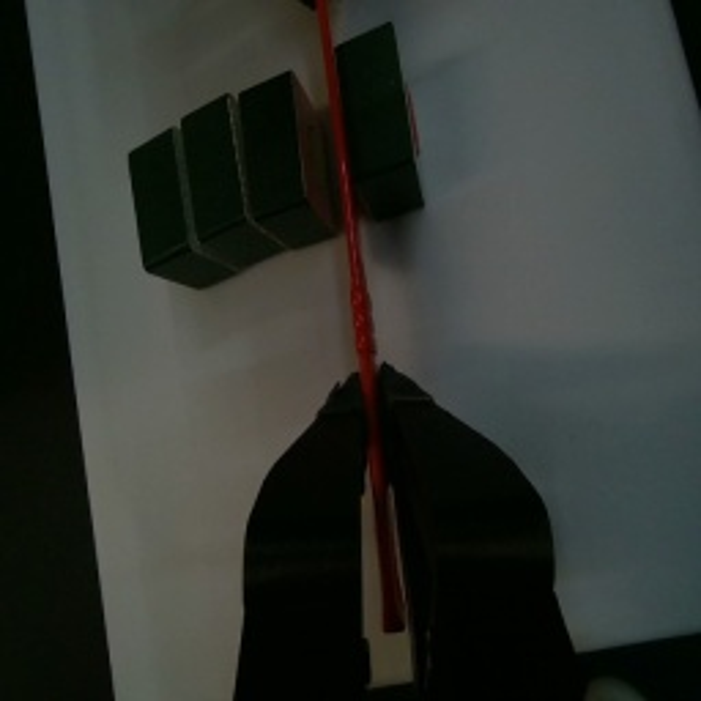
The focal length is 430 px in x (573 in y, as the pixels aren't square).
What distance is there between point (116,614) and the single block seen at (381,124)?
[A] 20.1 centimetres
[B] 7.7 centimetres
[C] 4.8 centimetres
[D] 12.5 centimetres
A

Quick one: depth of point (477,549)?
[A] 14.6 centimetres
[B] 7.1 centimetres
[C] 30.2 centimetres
B

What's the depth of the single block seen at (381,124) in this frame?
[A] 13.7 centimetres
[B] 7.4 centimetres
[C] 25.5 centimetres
A

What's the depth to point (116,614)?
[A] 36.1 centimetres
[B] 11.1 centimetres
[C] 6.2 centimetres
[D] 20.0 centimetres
D

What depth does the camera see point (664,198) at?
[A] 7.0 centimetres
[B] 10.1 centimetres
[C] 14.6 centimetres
C

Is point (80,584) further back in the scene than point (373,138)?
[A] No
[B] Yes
B

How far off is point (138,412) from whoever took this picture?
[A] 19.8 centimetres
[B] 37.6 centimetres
A

